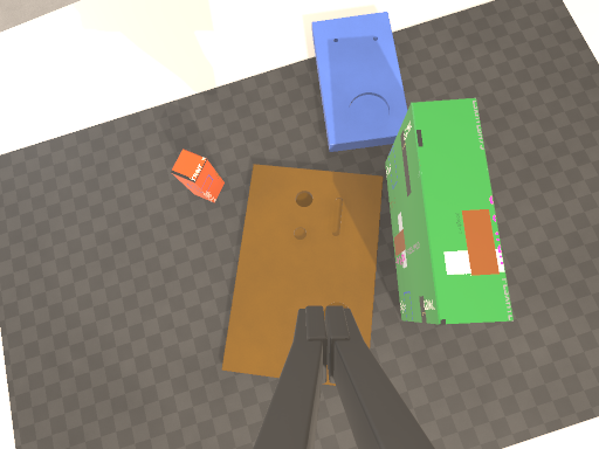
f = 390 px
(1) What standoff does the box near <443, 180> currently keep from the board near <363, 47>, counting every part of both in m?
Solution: Approx. 0.018 m
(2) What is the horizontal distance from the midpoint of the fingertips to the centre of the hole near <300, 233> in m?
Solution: Approx. 0.074 m
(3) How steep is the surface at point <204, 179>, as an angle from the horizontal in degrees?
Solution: Approx. 90°
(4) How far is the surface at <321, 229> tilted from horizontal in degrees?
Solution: Approx. 0°
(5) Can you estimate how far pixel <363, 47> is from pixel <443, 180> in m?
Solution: Approx. 0.189 m
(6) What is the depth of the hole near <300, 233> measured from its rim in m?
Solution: Approx. 0.003 m
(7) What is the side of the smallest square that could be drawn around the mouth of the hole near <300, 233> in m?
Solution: Approx. 0.011 m
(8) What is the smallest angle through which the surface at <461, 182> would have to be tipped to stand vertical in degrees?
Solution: Approx. 90°
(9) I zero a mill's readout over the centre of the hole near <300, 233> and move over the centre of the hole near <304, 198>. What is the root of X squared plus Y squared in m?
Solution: Approx. 0.031 m
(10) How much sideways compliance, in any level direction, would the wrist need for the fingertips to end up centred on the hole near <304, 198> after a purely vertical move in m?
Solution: Approx. 0.104 m
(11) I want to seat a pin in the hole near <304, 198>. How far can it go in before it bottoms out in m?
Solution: Approx. 0.007 m
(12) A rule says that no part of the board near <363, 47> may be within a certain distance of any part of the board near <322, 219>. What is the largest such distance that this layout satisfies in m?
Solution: Approx. 0.021 m
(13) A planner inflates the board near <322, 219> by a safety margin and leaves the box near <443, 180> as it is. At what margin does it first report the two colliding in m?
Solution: Approx. 0.004 m
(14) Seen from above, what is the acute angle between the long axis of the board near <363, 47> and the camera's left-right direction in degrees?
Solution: Approx. 83°
